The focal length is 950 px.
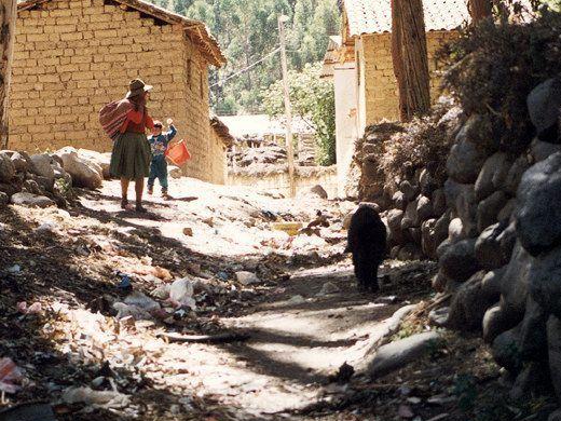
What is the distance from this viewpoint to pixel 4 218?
9676 millimetres

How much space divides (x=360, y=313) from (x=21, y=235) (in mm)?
3710

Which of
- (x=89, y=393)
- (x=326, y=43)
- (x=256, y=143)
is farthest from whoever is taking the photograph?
(x=326, y=43)

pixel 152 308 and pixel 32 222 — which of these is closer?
pixel 152 308

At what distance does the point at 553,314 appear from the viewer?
3934 millimetres

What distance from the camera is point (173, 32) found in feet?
63.7

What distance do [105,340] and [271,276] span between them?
401 cm

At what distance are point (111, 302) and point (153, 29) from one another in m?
12.8

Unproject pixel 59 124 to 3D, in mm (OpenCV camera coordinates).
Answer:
(-4567, -1775, 19593)

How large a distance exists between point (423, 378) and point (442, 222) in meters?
2.98

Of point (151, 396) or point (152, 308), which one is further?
point (152, 308)

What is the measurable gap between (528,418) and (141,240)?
7302 millimetres

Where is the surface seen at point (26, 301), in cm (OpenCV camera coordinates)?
(-184, 66, 683)

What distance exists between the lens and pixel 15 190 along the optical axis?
11.2 metres

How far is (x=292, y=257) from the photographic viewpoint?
449 inches

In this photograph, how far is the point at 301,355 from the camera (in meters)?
6.26

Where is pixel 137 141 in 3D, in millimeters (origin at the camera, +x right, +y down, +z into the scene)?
(-1872, -897, 12401)

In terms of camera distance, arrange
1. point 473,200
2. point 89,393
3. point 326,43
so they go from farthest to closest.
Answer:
point 326,43
point 473,200
point 89,393

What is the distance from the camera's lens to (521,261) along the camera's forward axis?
446cm

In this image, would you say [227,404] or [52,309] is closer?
[227,404]

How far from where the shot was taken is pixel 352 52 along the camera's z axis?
27.7 m

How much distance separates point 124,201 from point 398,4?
4489mm

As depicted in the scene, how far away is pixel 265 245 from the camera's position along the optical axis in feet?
42.3
